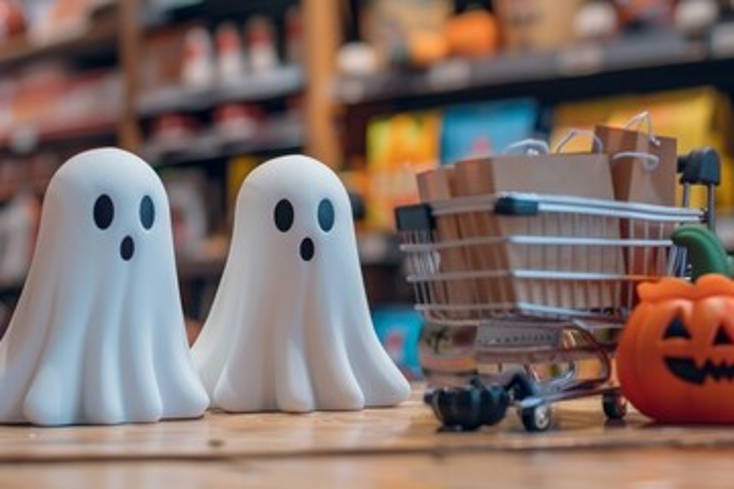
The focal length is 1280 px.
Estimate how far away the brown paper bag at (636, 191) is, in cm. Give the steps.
Edge pixels: (629, 129), (662, 276)
Actual size ≈ 11.9 cm
Size in the image = √((662 - 629)² + (276 - 129)²) = 151 px
Depth = focal length · actual size / size in the image = 1280 · 11.9 / 151 = 100.9 cm
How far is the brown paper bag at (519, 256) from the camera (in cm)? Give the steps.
Edge pixels: (440, 233), (619, 233)
Actual size ≈ 13.5 cm
Size in the image = 619 - 440 = 179 px
Depth = focal length · actual size / size in the image = 1280 · 13.5 / 179 = 96.5 cm
